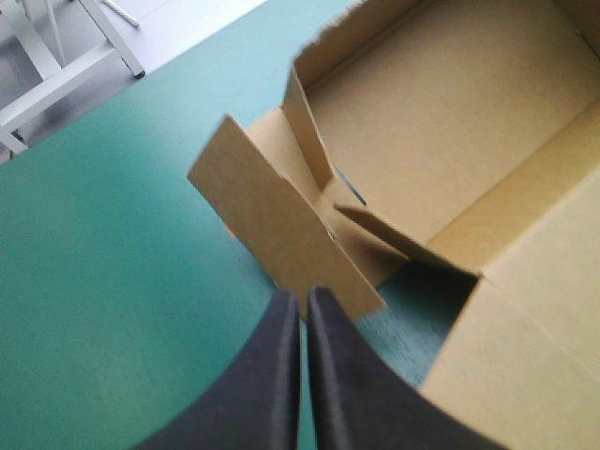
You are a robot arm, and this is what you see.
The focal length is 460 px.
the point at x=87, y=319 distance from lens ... 0.47 m
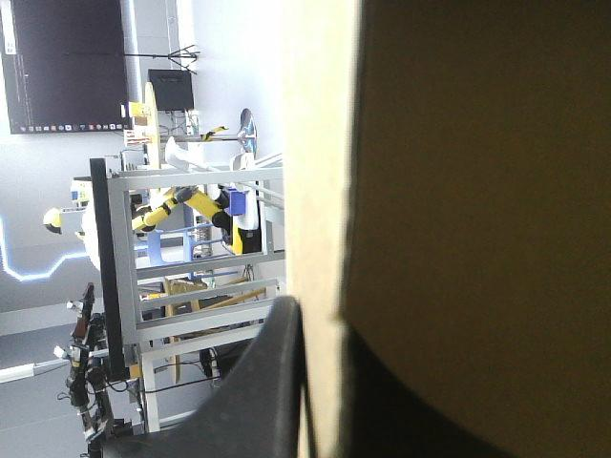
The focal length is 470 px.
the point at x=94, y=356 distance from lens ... 1.99 m
